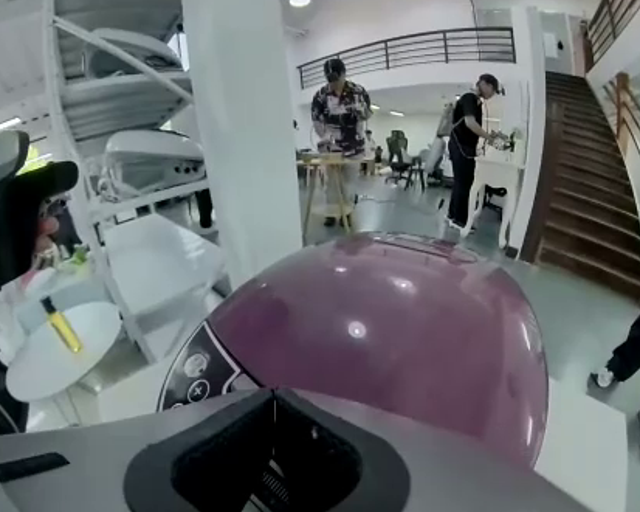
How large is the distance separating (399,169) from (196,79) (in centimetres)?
502.8

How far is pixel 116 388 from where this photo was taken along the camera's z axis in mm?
293

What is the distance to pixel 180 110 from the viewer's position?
40.41 inches

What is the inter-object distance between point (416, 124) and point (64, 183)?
6563 millimetres

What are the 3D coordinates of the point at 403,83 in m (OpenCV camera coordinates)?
(2.159, -4.175, 5.052)

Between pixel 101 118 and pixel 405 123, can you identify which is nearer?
pixel 101 118

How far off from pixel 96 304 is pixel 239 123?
0.885 meters

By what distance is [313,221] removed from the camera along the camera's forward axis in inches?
105.09

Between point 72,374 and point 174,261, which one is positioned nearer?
point 72,374

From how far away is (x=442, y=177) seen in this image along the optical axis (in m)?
4.831

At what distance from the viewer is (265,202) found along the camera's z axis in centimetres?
76.4

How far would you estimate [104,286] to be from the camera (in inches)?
39.05

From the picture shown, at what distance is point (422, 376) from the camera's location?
0.114 metres

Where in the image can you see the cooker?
(405, 332)

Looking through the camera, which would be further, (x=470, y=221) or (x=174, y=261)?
(x=470, y=221)

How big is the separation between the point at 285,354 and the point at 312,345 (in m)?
0.017

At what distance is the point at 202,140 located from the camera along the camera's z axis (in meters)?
0.691

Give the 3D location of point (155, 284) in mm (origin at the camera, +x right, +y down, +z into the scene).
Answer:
(-748, 124, 900)
